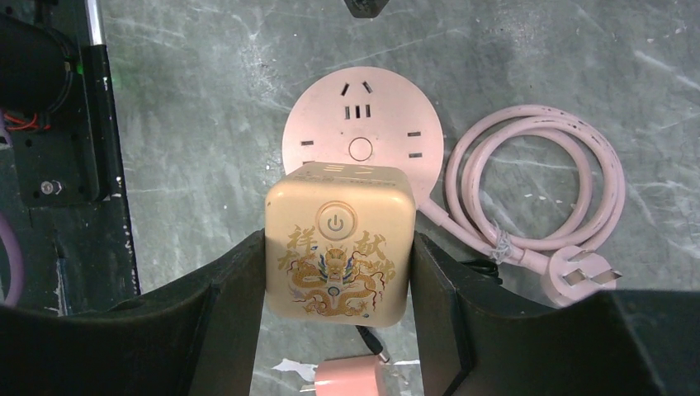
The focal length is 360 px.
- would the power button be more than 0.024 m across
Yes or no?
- no
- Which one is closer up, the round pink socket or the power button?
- the power button
